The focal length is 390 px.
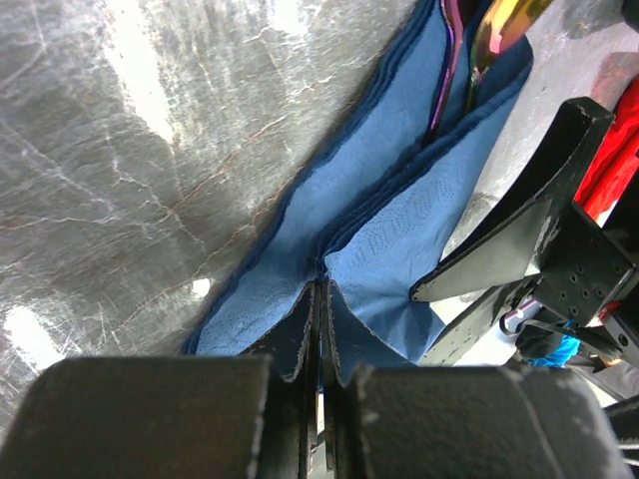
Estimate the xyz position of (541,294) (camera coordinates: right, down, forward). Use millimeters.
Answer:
(127, 32, 227)

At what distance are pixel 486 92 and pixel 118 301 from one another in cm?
15.2

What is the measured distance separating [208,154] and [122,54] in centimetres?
2.9

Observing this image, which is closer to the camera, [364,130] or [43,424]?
[43,424]

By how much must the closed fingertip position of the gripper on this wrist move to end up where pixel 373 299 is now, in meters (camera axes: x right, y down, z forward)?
(0.025, 0.010, 0.040)

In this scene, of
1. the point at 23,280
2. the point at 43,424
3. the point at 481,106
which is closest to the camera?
the point at 43,424

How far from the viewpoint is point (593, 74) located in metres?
0.259

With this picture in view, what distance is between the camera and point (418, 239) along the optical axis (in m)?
0.178

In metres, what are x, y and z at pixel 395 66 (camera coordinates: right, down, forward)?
(0.022, -0.055, 0.122)

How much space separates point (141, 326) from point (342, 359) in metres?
0.069

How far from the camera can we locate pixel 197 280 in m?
0.120

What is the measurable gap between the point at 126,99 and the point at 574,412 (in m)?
0.088

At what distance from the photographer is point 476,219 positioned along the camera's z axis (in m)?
0.259

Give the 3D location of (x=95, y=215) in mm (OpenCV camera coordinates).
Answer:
(-52, -6, 88)

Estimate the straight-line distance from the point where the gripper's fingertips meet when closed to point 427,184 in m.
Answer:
0.060

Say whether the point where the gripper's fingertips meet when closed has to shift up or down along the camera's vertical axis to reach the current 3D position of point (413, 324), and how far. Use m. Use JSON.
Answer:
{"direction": "down", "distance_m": 0.027}

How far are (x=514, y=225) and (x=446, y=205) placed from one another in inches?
1.57

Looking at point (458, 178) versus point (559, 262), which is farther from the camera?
point (559, 262)

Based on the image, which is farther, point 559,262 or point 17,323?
point 559,262

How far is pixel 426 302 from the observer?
0.218 metres

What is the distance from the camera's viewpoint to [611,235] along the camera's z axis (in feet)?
0.583

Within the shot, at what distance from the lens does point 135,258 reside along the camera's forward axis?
0.332ft

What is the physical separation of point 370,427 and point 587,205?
0.473 metres

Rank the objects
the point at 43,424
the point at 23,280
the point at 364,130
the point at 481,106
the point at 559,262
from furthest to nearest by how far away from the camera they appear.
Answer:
the point at 559,262 > the point at 481,106 > the point at 364,130 > the point at 23,280 > the point at 43,424

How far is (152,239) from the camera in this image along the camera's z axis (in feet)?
0.332

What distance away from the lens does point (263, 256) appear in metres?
0.131

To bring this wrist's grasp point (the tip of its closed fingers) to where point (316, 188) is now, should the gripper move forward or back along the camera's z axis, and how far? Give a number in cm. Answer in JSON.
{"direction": "back", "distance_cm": 1.9}
